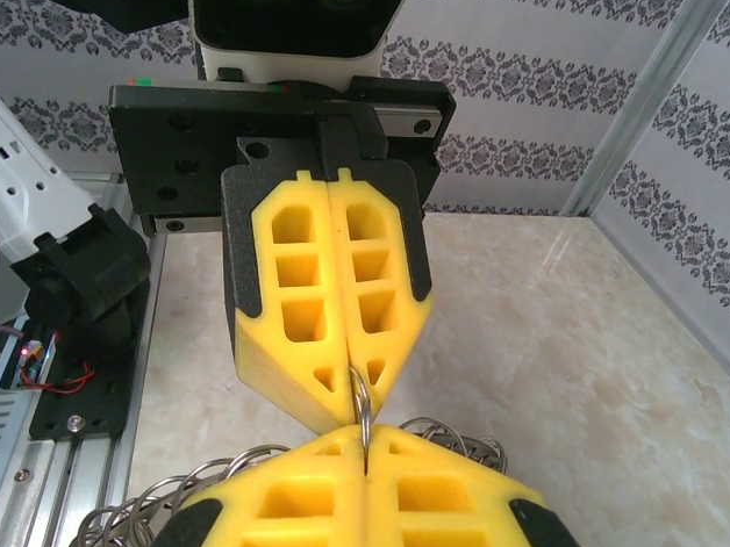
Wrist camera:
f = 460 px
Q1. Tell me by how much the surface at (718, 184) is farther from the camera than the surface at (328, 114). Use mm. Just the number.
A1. 521

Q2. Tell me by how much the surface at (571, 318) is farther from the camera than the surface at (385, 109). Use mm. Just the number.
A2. 468

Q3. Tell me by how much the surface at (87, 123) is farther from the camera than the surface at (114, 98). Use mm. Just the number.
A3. 488

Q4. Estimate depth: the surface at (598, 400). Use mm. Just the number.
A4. 519

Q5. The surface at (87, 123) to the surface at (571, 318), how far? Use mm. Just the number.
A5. 697

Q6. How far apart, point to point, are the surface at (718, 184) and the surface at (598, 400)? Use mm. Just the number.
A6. 388

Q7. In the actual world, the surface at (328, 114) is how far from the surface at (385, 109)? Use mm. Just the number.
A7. 26

